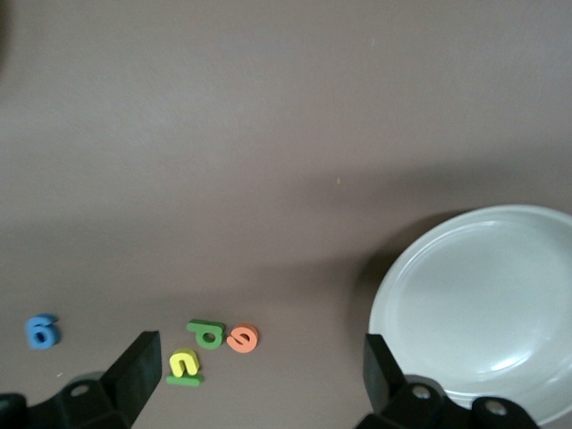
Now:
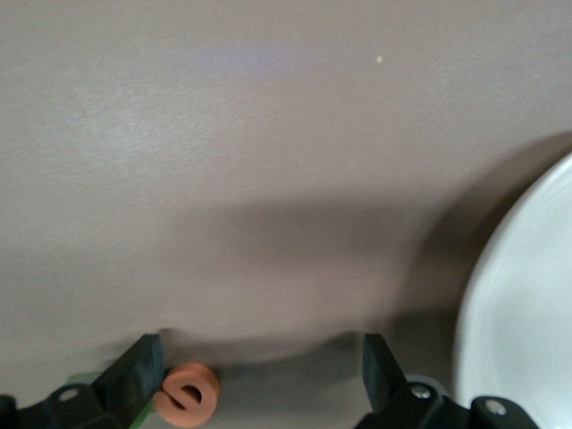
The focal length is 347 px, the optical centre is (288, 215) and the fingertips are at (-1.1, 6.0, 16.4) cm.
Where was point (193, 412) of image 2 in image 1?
[246, 346]
